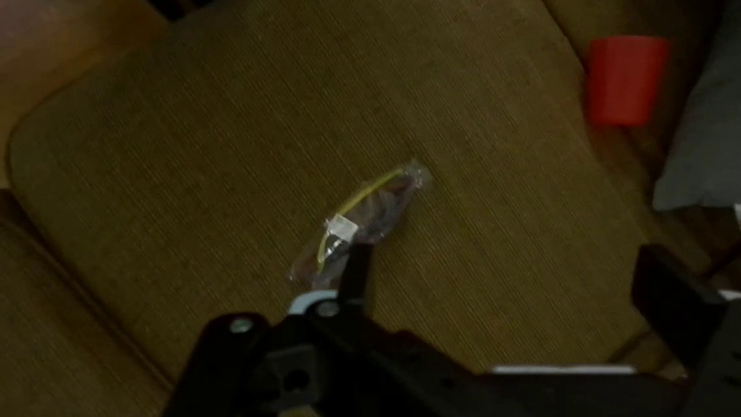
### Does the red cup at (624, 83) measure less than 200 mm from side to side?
Yes.

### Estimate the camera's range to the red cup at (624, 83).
~47.9 cm.

